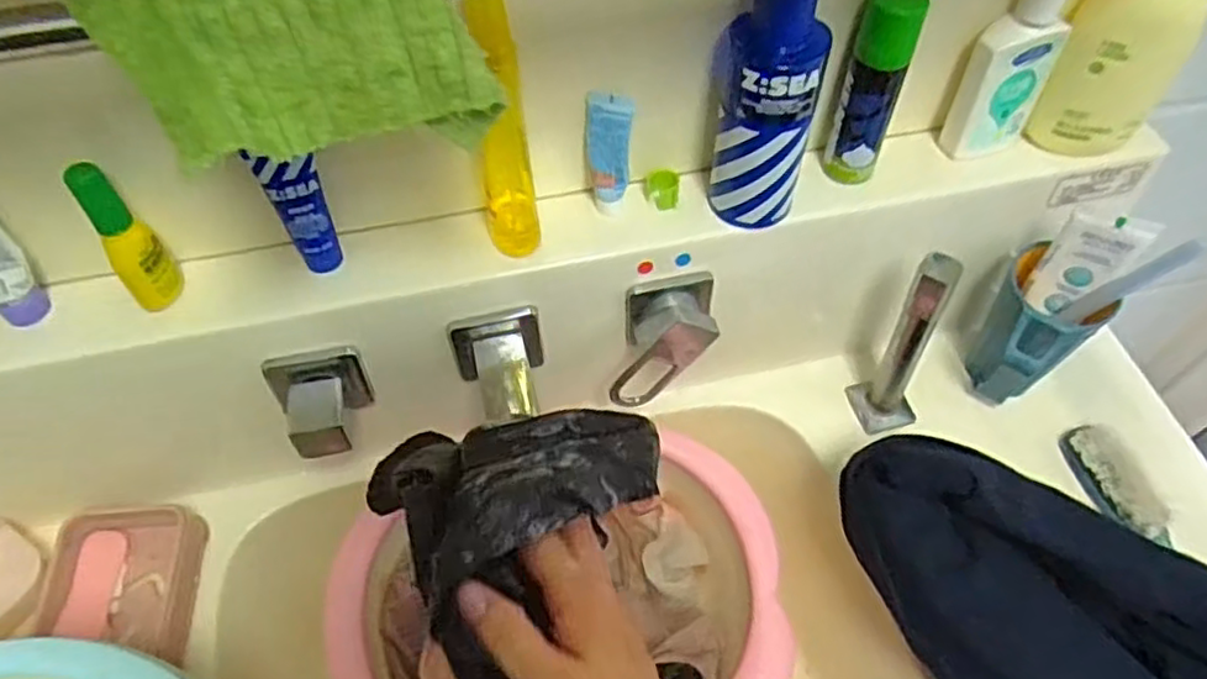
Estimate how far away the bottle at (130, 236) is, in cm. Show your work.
Opposite edges: (69, 165), (172, 304)
True size ≈ 9.7 cm
Size in the image = sqrt((172 - 69)^2 + (304 - 165)^2) = 173 px
Focal length ≈ 790 px
Distance = focal length * true size / size in the image = 790 * 9.7 / 173 = 44.3 cm
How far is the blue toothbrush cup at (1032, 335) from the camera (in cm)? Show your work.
Opposite edges: (973, 391), (1122, 302)
True size ≈ 12.8 cm
Size in the image = sqrt((1122 - 973)^2 + (391 - 302)^2) = 174 px
Distance = focal length * true size / size in the image = 790 * 12.8 / 174 = 58.1 cm
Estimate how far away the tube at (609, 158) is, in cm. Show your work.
Opposite edges: (610, 93), (601, 211)
True size ≈ 7.4 cm
Size in the image = sqrt((610 - 601)^2 + (211 - 93)^2) = 118 px
Distance = focal length * true size / size in the image = 790 * 7.4 / 118 = 49.5 cm
